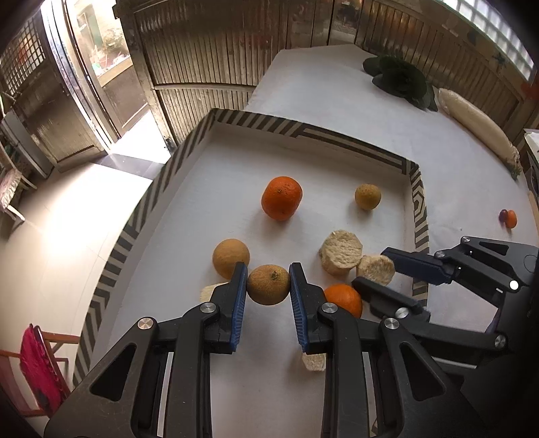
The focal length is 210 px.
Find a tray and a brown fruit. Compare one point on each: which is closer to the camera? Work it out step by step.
Tray: pixel (202, 199), depth ≈ 17.9 cm
Brown fruit: pixel (268, 283), depth ≈ 10.6 cm
Depths: 10.6 < 17.9
Answer: brown fruit
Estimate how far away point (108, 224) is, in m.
1.042
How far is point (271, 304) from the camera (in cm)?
10.9
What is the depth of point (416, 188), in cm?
15.9
